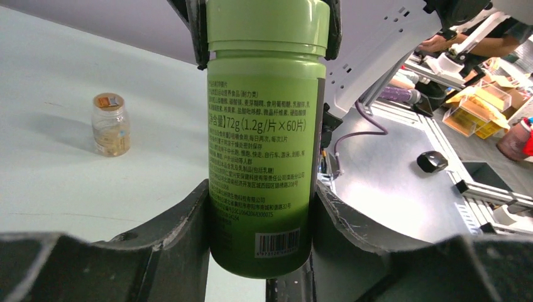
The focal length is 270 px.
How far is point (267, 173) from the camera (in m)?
0.101
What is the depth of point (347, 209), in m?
0.098
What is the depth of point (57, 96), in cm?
46.8
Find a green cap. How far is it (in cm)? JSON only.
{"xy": [282, 25], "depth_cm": 8.8}
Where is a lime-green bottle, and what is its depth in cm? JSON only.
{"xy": [267, 34], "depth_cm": 8.8}
